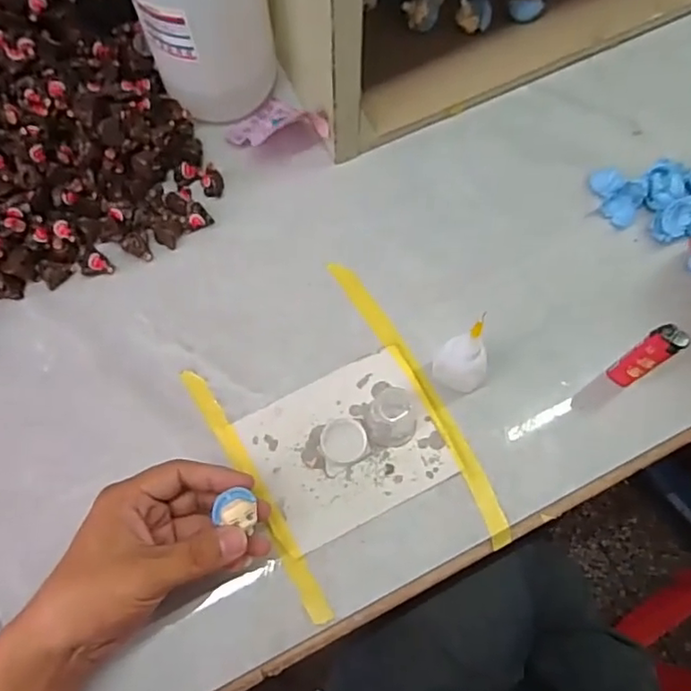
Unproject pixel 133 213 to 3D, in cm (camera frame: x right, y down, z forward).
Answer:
(-16.1, -9.5, 47.4)

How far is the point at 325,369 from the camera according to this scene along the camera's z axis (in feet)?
1.463

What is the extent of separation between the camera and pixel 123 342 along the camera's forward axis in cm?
45.1

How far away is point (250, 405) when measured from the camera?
43.5 centimetres

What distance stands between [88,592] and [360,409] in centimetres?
21.3

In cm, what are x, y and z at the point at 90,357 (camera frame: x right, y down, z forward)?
(-19.1, 1.3, 44.9)

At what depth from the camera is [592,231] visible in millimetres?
486

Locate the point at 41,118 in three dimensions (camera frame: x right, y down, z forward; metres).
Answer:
(-0.222, -0.159, 0.466)

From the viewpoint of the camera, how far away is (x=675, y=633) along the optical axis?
103.8 centimetres

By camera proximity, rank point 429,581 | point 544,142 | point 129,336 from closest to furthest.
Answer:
point 429,581
point 129,336
point 544,142

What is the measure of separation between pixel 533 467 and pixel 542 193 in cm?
21.9

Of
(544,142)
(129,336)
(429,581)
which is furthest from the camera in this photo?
(544,142)

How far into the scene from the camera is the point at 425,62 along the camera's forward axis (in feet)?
1.757

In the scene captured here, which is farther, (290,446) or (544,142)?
(544,142)

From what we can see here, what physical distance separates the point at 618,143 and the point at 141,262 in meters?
0.392

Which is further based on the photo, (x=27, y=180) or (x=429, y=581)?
(x=27, y=180)

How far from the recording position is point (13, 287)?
462 mm

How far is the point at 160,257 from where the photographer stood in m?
0.477

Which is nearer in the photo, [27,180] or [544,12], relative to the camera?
[27,180]

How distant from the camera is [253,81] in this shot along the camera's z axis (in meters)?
0.502

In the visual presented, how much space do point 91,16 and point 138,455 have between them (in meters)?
0.346

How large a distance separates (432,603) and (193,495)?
230mm

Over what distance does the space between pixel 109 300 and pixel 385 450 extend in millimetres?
239
